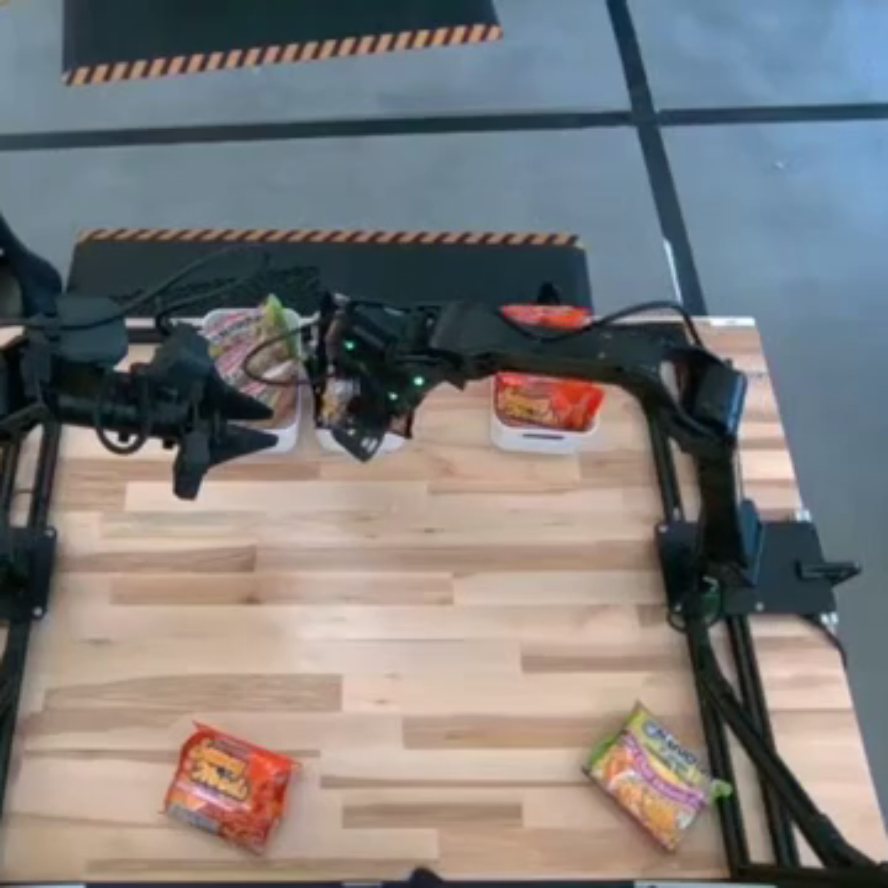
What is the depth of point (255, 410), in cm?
78.8
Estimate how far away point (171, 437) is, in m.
0.738
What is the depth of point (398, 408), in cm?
94.1
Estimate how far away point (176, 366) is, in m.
0.683
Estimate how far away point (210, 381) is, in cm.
76.2
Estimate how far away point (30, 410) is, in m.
0.651
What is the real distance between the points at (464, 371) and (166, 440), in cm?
30.4
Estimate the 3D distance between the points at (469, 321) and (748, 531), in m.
0.423
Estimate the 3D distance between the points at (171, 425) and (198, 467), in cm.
7.0
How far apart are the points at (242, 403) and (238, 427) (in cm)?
5.2
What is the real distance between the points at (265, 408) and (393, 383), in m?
0.177
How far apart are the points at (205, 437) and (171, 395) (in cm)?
5.2
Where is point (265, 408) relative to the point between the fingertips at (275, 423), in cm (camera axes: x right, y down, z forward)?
-1.1, -1.5, 0.8
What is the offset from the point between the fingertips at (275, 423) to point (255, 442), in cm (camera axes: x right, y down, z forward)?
-1.7, 2.0, -2.6
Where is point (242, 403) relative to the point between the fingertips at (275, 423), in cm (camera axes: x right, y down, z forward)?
-3.2, -2.0, 0.3
